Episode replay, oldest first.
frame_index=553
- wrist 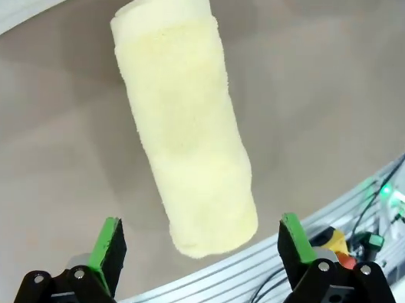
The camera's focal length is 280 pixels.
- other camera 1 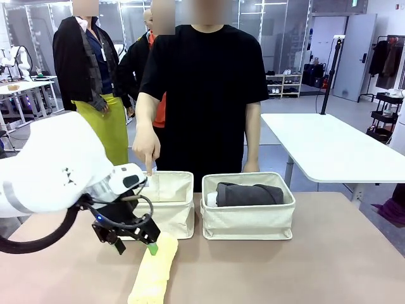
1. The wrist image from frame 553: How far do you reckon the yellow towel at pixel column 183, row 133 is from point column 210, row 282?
About 39.8 cm
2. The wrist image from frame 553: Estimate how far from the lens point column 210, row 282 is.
About 48.9 cm
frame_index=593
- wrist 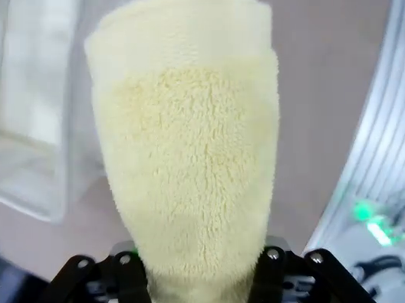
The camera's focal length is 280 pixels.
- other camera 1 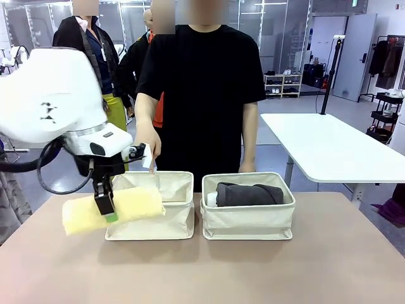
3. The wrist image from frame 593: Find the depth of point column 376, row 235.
About 49.2 cm
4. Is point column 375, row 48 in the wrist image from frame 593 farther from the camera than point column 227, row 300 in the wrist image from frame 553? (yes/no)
No
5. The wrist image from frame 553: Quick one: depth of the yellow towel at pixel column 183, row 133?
About 19.1 cm
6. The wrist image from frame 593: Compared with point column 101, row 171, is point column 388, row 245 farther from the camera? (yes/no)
Yes
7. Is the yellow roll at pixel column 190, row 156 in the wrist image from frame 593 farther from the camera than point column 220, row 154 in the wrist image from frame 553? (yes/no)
No
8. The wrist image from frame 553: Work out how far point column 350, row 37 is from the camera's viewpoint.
About 28.1 cm
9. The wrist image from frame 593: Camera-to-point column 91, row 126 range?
About 28.1 cm
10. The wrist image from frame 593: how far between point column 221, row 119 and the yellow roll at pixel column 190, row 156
About 1.5 cm
